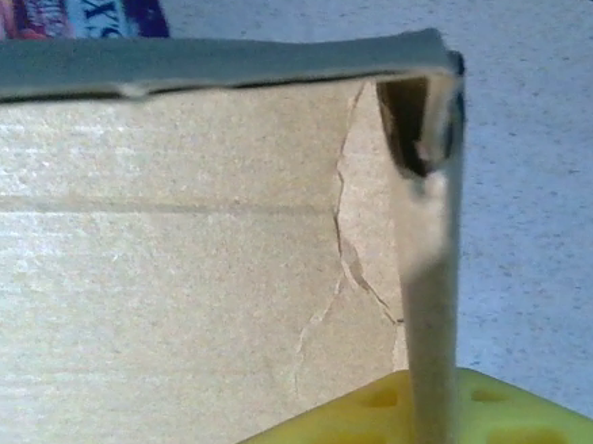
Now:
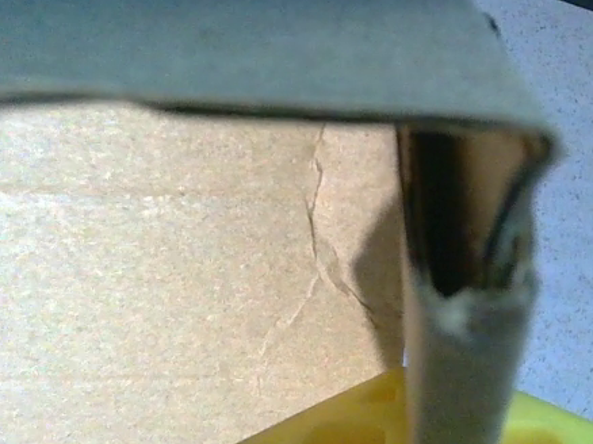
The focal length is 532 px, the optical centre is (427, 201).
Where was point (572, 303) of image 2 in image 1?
out of view
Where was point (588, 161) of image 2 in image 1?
out of view
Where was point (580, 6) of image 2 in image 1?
out of view
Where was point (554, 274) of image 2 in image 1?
out of view
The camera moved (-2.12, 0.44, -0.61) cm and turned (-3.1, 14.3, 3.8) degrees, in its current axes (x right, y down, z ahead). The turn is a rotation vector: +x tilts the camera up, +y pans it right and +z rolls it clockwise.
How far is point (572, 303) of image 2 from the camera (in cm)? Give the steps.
In image 1: out of view, so can't triangulate
Depth ≈ 46.8 cm
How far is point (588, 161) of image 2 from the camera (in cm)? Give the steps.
In image 1: out of view, so can't triangulate
Depth ≈ 52.6 cm
